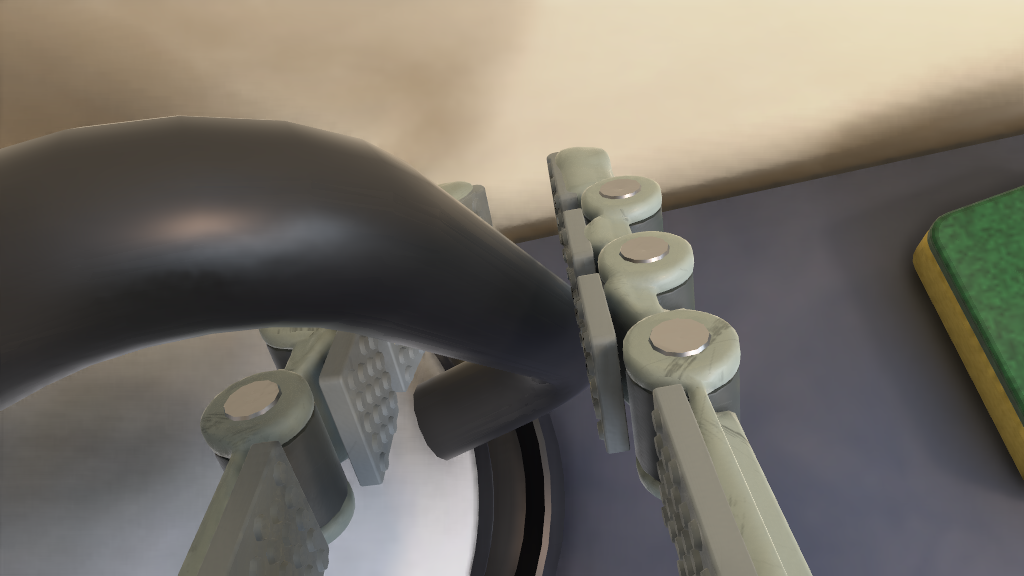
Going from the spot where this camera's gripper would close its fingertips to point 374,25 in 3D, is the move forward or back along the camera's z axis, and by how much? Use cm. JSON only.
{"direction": "forward", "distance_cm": 2.9}

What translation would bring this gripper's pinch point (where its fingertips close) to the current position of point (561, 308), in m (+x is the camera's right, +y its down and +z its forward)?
(0.013, 0.012, -0.014)

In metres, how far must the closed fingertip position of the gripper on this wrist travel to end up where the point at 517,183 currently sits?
0.127

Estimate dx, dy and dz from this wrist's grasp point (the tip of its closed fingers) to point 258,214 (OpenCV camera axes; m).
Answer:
(-0.021, 0.001, -0.078)

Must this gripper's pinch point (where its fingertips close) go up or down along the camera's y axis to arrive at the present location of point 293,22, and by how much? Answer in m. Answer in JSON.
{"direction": "up", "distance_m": 0.056}

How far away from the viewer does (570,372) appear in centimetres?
15.7

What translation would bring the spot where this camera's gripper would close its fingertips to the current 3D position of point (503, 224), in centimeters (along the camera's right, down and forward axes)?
(0.0, -1.9, 16.0)

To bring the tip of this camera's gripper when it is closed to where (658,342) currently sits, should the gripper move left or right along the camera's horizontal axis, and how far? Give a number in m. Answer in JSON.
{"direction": "right", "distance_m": 0.023}

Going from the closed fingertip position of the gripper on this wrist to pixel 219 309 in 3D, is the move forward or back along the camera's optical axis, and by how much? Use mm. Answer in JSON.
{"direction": "back", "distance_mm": 76}

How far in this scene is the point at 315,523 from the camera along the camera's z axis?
0.099 meters

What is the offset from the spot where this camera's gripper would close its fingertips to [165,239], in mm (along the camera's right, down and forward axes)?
(-29, 4, -82)

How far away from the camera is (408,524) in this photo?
18.6cm

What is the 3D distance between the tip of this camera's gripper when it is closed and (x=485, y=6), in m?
0.066

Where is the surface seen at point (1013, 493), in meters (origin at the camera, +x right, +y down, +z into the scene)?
(0.159, 0.065, 0.229)

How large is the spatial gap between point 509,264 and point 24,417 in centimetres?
7.4

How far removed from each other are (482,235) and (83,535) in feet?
0.246

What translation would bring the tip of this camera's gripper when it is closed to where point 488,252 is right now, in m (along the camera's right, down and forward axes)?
(0.000, 0.003, -0.046)

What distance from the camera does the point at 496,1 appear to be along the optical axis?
0.175 meters

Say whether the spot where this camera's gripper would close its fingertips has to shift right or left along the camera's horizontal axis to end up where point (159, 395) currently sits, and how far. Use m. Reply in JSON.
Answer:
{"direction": "left", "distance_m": 0.059}

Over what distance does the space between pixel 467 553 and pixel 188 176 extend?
17.3 centimetres
